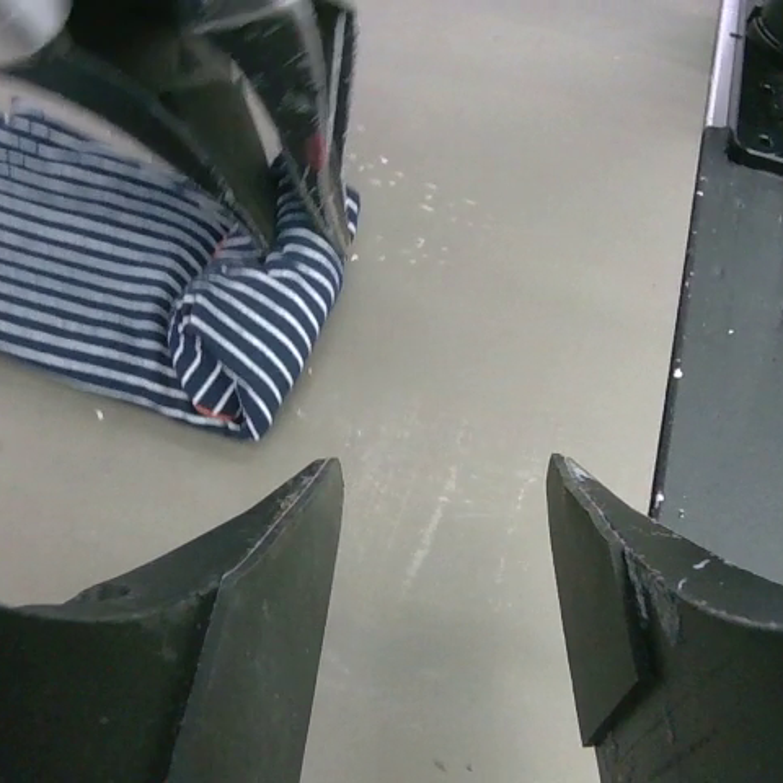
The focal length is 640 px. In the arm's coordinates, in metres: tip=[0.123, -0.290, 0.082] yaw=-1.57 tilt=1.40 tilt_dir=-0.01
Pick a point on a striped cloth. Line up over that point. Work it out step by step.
Striped cloth: pixel (64, 253)
Spot straight below the gripper: (429, 555)
Gap right in the image ≈ -0.133 m
Gap up in the image ≈ 0.097 m
Image right, in the arm's axes = (cos(yaw), sin(yaw)) = (cos(-1.57), sin(-1.57)) = (0.001, -1.000)
Image up, in the arm's axes = (-sin(yaw), cos(yaw)) = (1.000, 0.001)
Move = gap right · image right + gap up · image up = -0.133 · (0.001, -1.000) + 0.097 · (1.000, 0.001) = (0.097, 0.133) m
New position = tip + move = (0.123, -0.290) + (0.097, 0.133) = (0.220, -0.157) m
Length of the move = √(0.097² + 0.133²) = 0.165 m
Lined up to begin with (within 0.02 m)? 0.165 ≥ 0.02, so no
